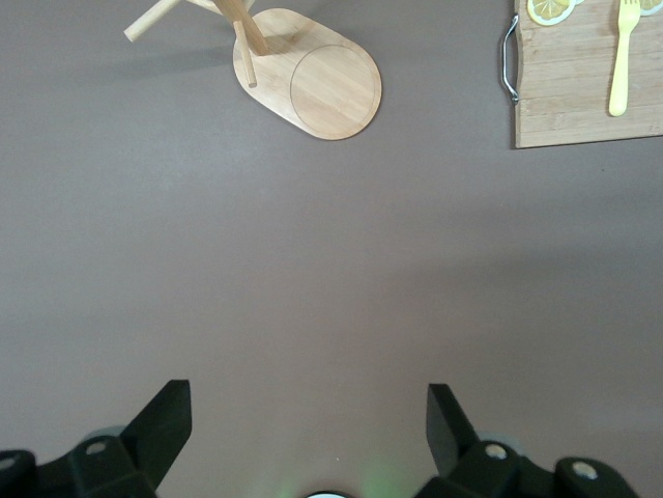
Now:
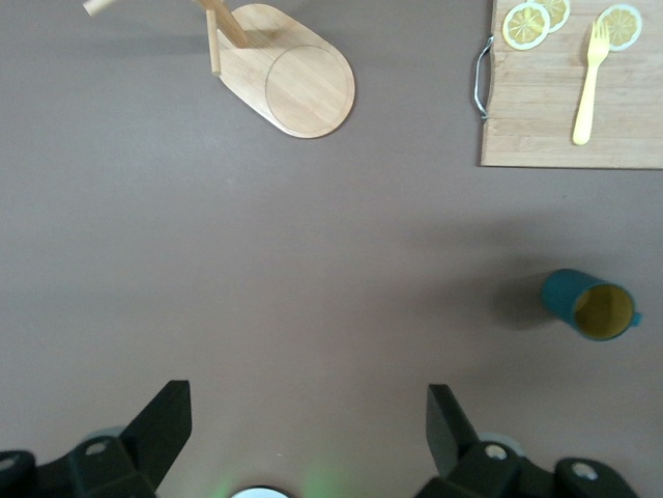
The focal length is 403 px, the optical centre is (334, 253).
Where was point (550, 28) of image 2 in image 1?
[576, 0]
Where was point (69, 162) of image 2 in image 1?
[100, 189]
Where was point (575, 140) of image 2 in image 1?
[611, 112]
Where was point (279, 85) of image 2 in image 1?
[304, 89]
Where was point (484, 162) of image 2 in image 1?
[519, 144]
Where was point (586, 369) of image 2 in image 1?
[640, 342]
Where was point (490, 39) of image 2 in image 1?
[515, 18]
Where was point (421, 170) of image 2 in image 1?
[455, 159]
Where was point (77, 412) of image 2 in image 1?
hidden
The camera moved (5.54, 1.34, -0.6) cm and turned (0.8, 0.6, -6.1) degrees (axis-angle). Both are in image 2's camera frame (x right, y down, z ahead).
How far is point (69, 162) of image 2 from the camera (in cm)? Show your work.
Match in image 1: (100, 189)
Lens distortion: small
With the camera's turn undone = (100, 189) rotated by (-0.8, -0.6, 6.1) degrees = (103, 170)
Disparity in x = 103 - 69 = 34 px
Pixels from centre = 103 - 334 = -231 px
Depth = (focal length · move right - pixels from centre · move ahead) / disparity = (403 · 5.54 - (-231) · (-0.6)) / 34 = (2232.62 - 138.6) / 34 = 2094.02 / 34 = 61.6 cm
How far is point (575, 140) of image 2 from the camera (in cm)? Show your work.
Match in image 1: (611, 112)
Lens distortion: small
With the camera's turn undone = (611, 112) rotated by (-0.8, -0.6, 6.1) degrees = (617, 149)
Disparity in x = 617 - 575 = 42 px
Pixels from centre = 617 - 334 = 283 px
Depth = (focal length · move right - pixels from centre · move ahead) / disparity = (403 · 5.54 - 283 · (-0.6)) / 42 = (2232.62 - (-169.8)) / 42 = 2402.42 / 42 = 57.2 cm
